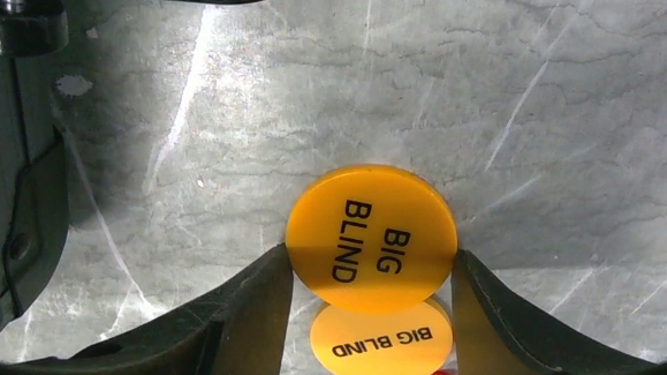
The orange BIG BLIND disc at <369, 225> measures 4.8 centimetres across.
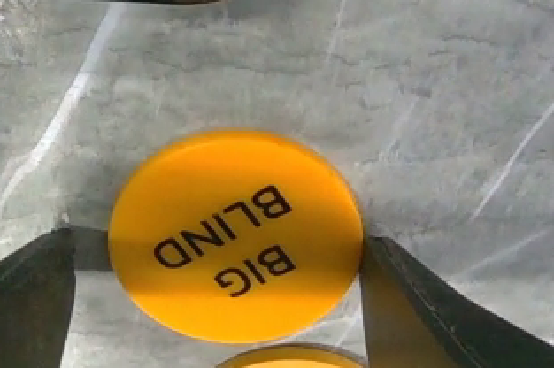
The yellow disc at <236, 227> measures 4.8 centimetres across.
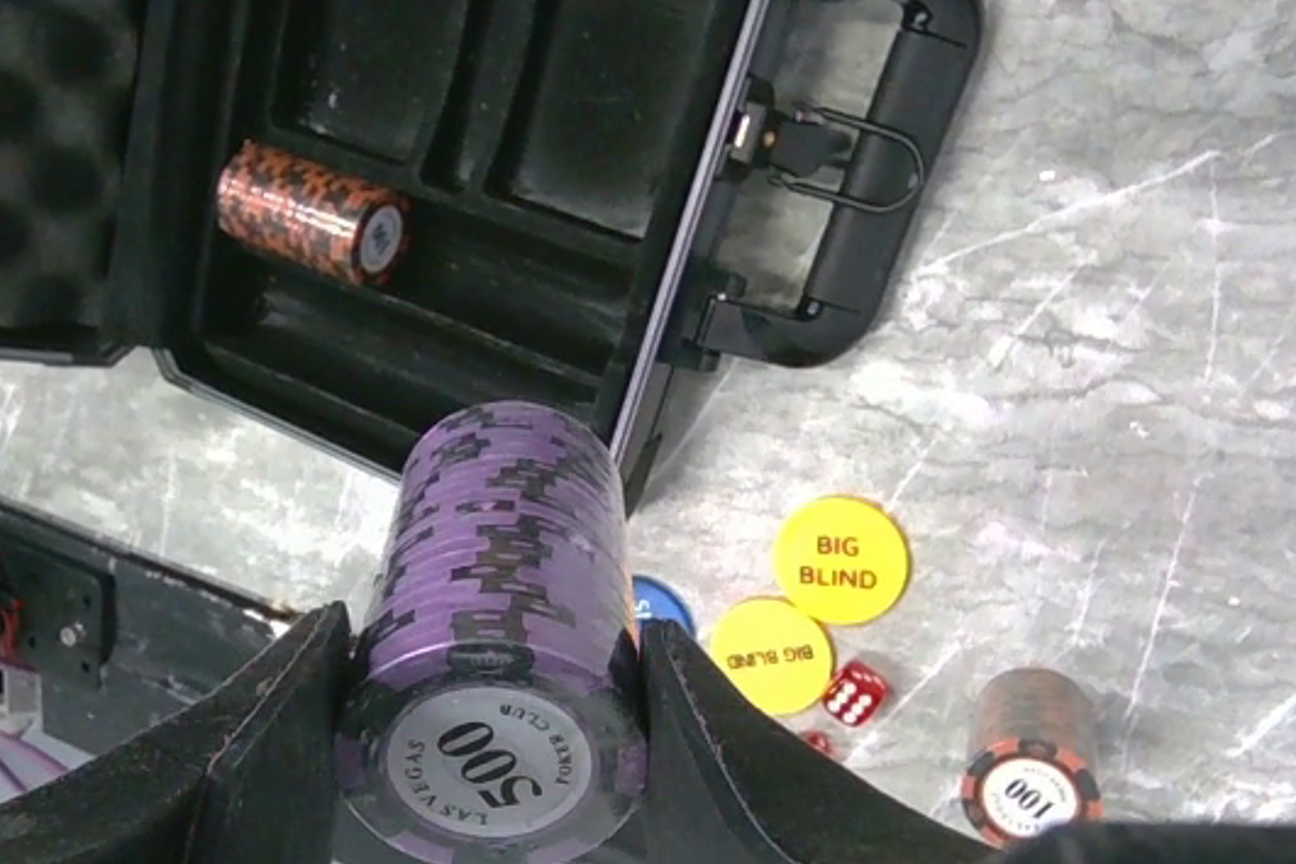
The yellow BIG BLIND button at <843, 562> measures 4.8 centimetres across.
